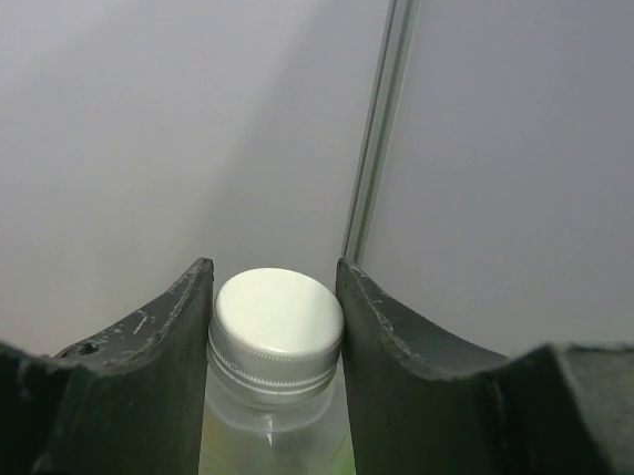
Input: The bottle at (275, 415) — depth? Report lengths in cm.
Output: around 12.4 centimeters
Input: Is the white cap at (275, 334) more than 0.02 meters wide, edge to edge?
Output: yes
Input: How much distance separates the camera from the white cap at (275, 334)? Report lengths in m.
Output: around 0.112 meters
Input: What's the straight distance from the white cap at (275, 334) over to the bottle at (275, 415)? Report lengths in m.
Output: around 0.029 meters
